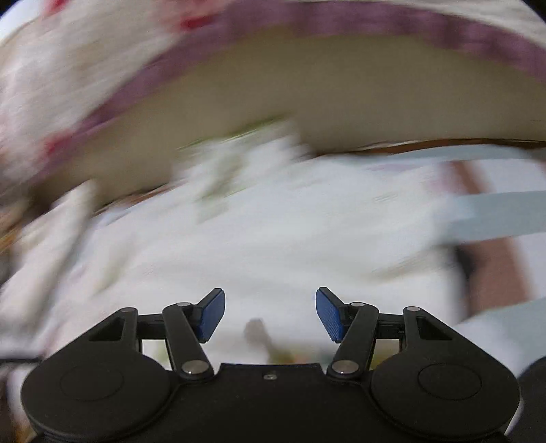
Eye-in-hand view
the spot at 177,71 depth (from camera) (centimeters):
27.9
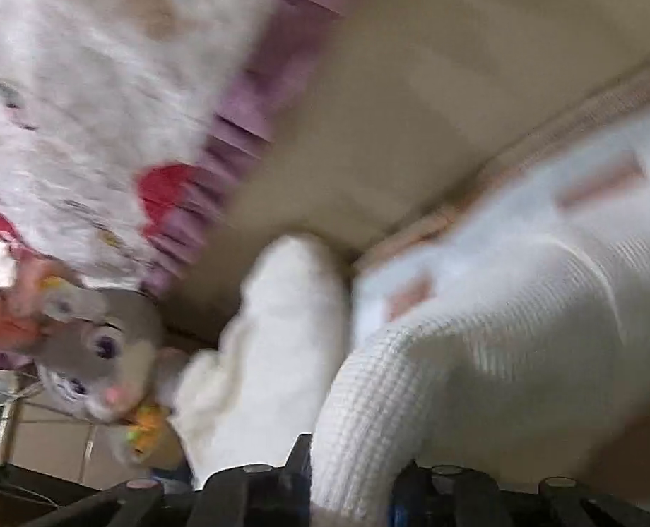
the spot at 282,29 depth (from camera) (centimeters):
33.9
